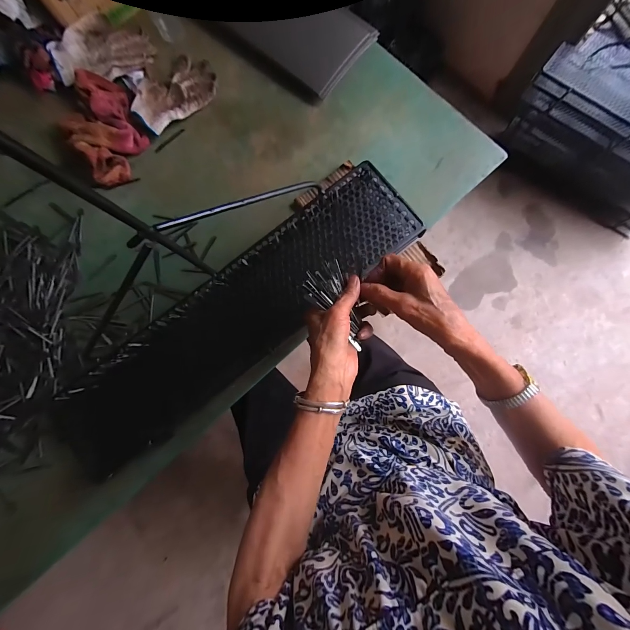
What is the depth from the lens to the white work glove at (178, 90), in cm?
53.1
